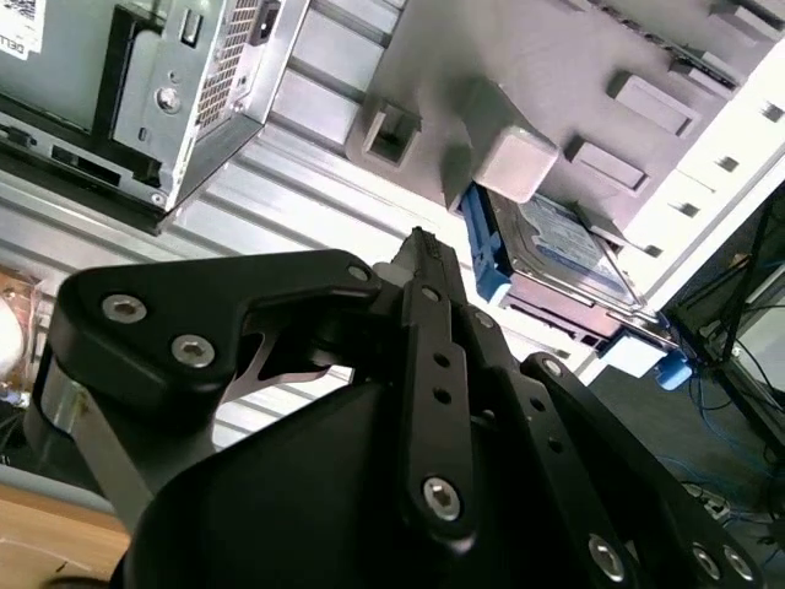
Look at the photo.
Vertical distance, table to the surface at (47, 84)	6.1 in
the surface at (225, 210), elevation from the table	0.0 in
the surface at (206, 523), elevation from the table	12.3 in
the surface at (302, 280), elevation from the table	10.1 in
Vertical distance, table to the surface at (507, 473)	11.4 in
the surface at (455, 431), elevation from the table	11.4 in
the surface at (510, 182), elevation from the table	5.4 in
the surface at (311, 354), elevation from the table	10.3 in
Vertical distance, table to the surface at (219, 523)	12.3 in
